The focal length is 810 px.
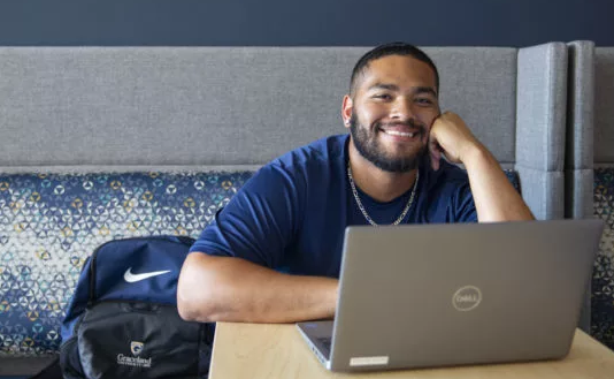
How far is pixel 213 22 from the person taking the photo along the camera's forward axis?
8.05ft

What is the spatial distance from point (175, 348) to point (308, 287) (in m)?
0.61

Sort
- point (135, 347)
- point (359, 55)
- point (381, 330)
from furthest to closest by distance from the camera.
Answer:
point (359, 55) → point (135, 347) → point (381, 330)

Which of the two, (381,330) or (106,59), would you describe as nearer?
(381,330)

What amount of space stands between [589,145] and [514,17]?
633mm

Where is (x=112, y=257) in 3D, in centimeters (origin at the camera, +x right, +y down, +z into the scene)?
(-47, 16, 195)

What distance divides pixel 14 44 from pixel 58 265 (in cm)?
73

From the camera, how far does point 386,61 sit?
1782 mm

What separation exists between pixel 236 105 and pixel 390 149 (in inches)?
24.5

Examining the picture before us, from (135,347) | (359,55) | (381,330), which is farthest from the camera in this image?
(359,55)

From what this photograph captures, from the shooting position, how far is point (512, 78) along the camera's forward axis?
225 centimetres

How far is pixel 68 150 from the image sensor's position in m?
2.19

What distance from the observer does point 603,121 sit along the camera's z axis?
7.48 feet

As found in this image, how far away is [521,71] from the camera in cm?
222

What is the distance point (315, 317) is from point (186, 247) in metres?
0.66

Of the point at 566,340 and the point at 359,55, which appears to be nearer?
the point at 566,340

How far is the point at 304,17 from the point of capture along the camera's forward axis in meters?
2.48

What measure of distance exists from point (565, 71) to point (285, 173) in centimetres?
82

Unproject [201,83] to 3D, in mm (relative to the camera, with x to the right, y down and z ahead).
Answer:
(-287, -288, 2196)

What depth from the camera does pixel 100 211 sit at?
6.95 feet

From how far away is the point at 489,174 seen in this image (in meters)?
1.65

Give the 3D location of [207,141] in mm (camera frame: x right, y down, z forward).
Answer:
(-274, -133, 2216)

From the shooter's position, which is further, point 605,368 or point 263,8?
point 263,8
